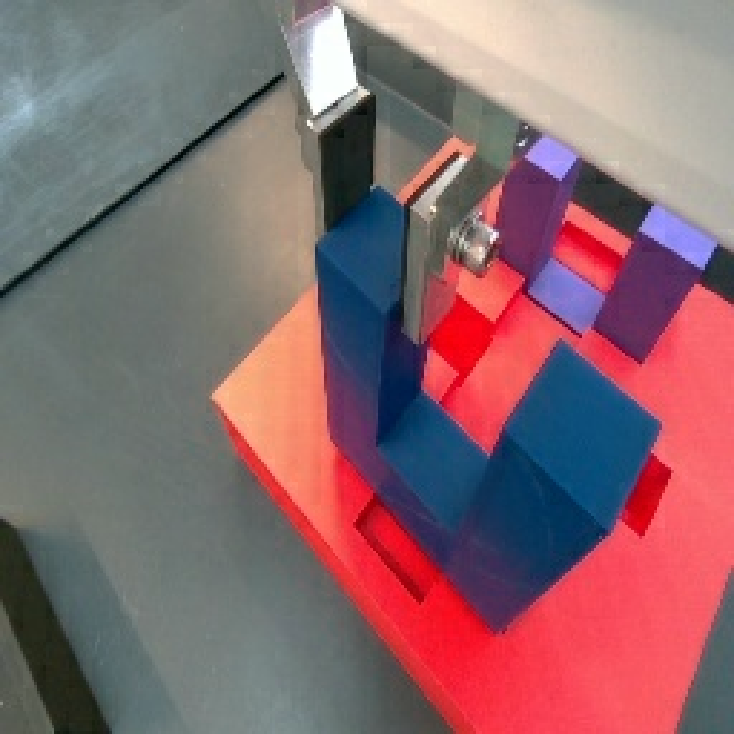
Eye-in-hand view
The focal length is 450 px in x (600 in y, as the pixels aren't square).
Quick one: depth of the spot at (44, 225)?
About 35.9 cm
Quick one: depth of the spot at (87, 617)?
About 24.8 cm
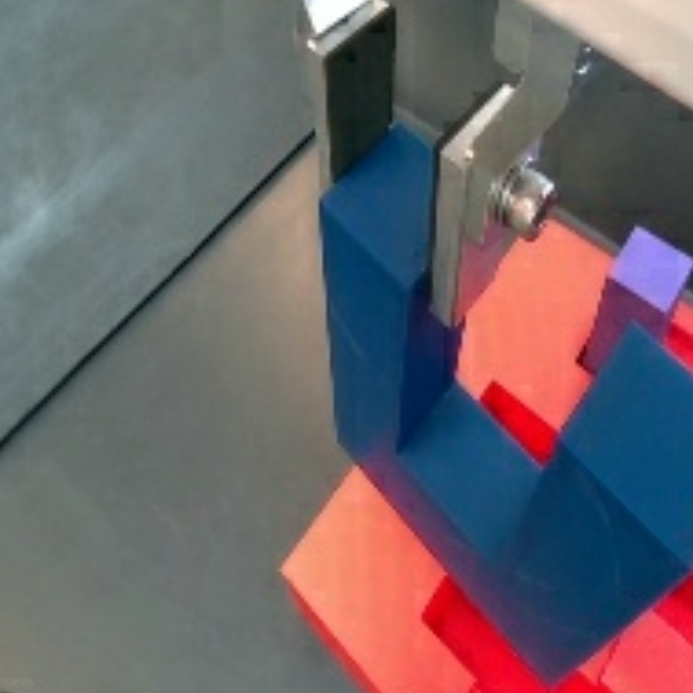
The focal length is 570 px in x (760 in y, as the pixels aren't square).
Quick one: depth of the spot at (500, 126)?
About 11.1 cm
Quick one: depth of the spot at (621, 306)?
About 26.8 cm
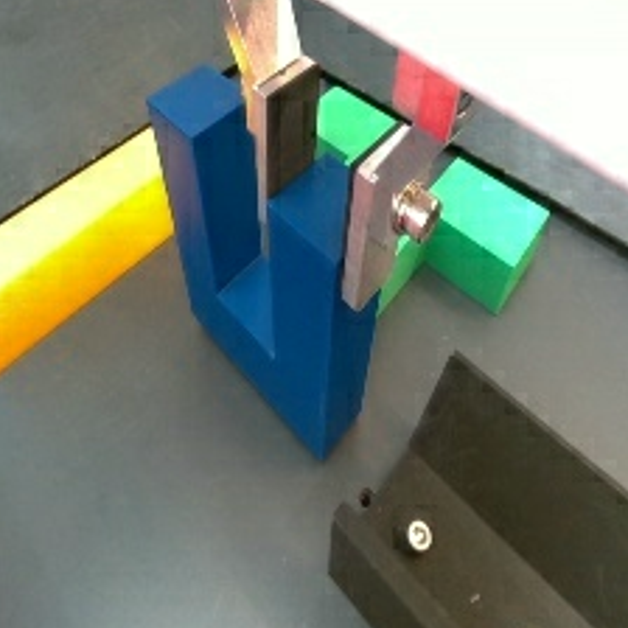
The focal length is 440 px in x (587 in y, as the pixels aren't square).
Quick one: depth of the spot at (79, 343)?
About 24.4 cm
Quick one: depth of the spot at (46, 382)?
About 23.0 cm
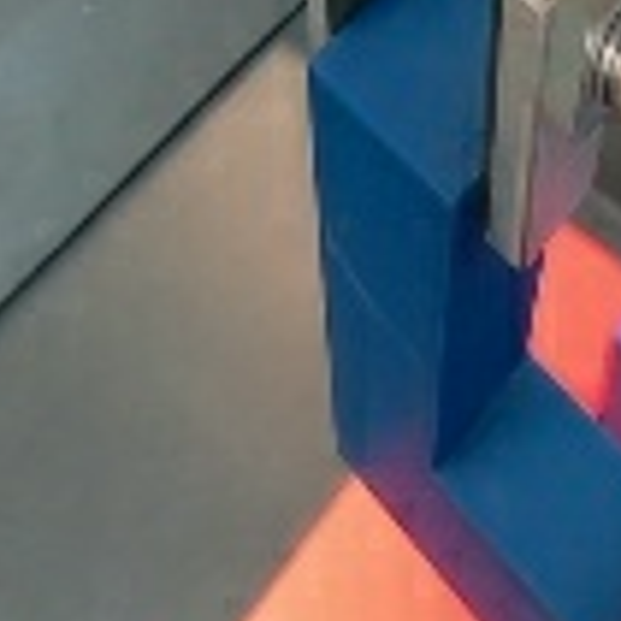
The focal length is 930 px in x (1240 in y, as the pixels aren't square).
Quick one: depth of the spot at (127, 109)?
About 52.5 cm
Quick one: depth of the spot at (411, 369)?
About 16.6 cm
